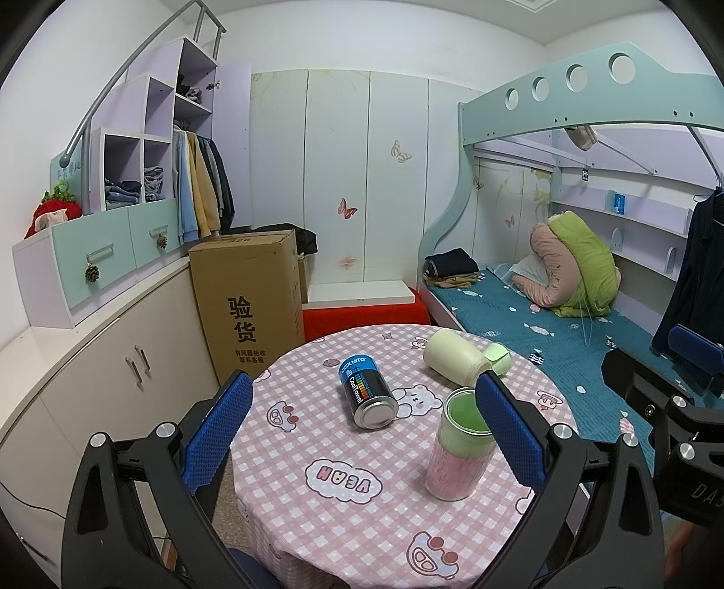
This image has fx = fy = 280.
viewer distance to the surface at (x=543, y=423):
0.07 metres.
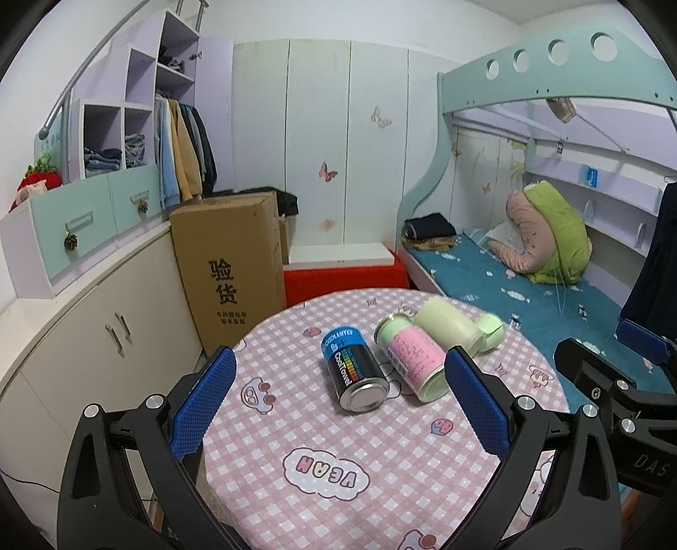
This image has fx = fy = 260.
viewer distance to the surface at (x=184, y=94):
1.15 metres.
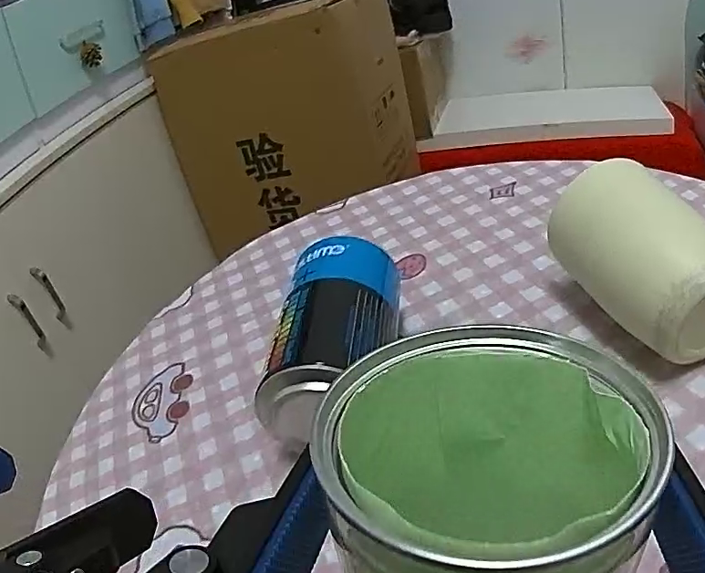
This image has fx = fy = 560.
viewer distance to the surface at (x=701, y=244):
0.23 metres.
